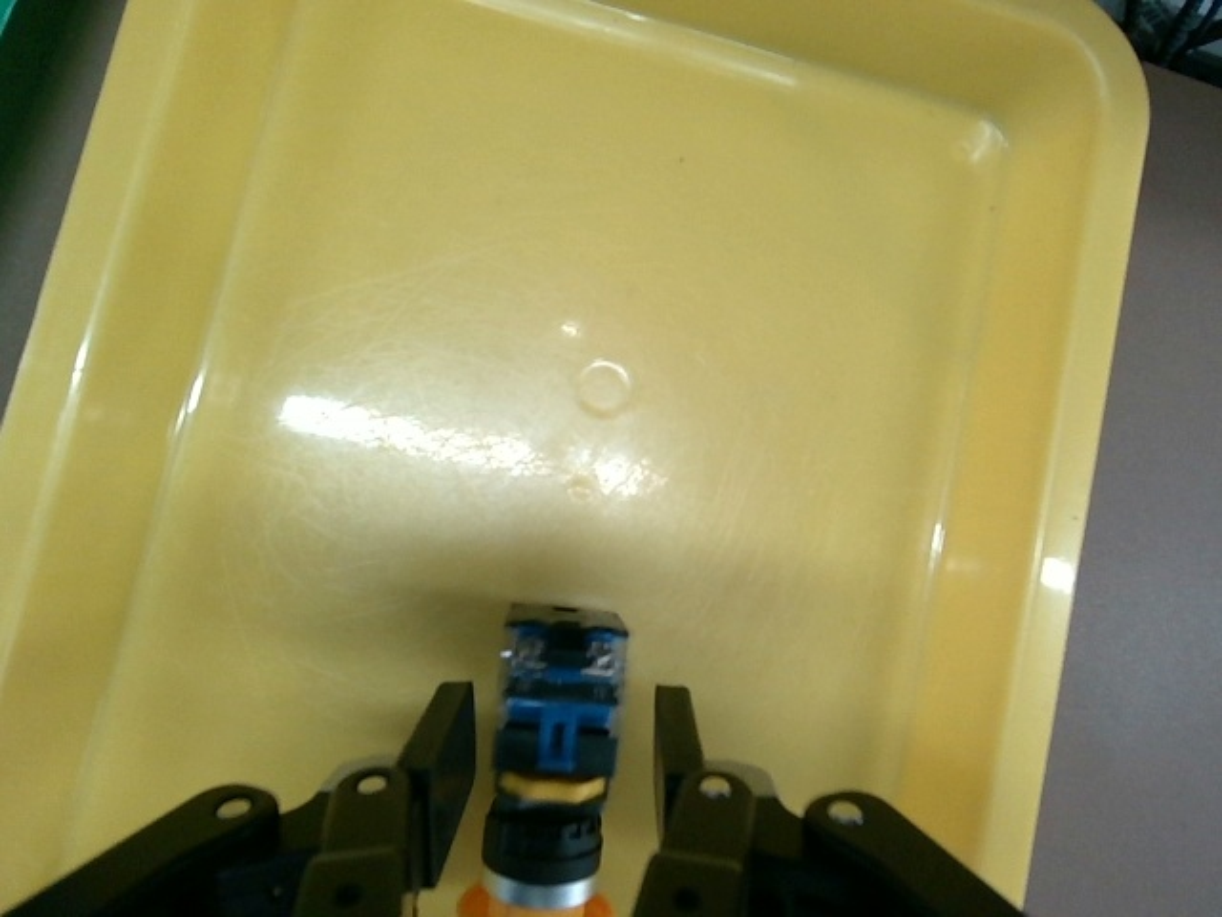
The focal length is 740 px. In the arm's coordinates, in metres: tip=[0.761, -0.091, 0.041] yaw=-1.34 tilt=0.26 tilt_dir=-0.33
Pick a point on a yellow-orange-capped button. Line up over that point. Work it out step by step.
Yellow-orange-capped button: at (562, 673)
Where the gripper would land: (565, 725)
Error right in the picture: about -0.001 m
Error up in the picture: about 0.013 m
Picture right, in the arm's axes = (cos(yaw), sin(yaw)) = (cos(-1.34), sin(-1.34)) = (0.229, -0.973)
Picture up, in the arm's axes = (-sin(yaw), cos(yaw)) = (0.973, 0.229)
Move = error right * picture right + error up * picture up = -0.001 * (0.229, -0.973) + 0.013 * (0.973, 0.229) = (0.012, 0.004) m
Goal = tip + move = (0.761, -0.091) + (0.012, 0.004) = (0.773, -0.087) m
Length of the move = sqrt(0.012^2 + 0.004^2) = 0.013 m
Lined up to begin with (within 0.02 m)? 0.013 < 0.02, so yes
